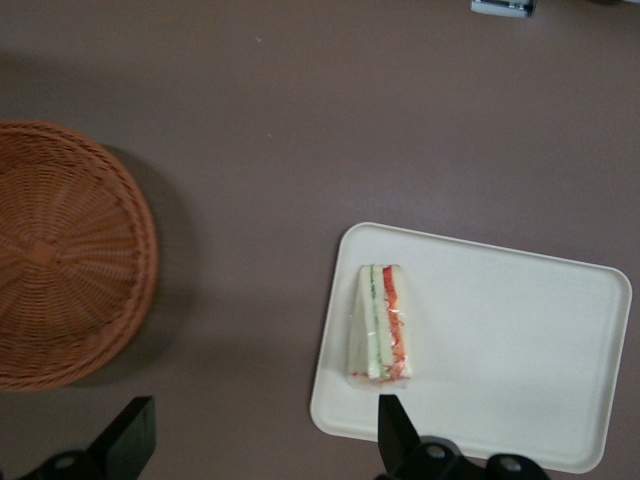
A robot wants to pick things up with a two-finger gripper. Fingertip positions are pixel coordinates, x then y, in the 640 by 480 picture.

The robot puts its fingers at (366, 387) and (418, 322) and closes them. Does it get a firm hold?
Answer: Yes

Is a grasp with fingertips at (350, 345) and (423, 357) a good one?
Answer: Yes

